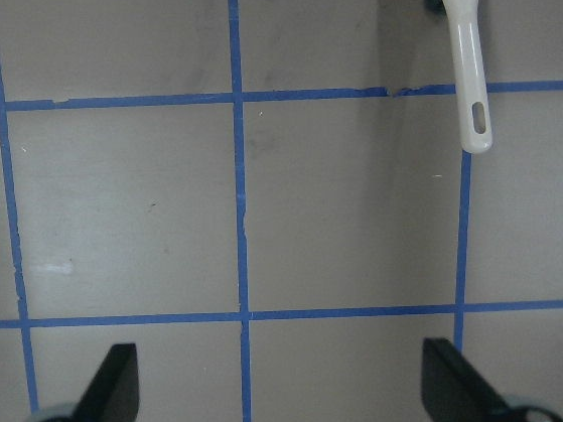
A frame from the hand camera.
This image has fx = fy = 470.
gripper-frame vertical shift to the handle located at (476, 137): up: 7.2 centimetres
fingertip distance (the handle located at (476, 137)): 31.8 centimetres
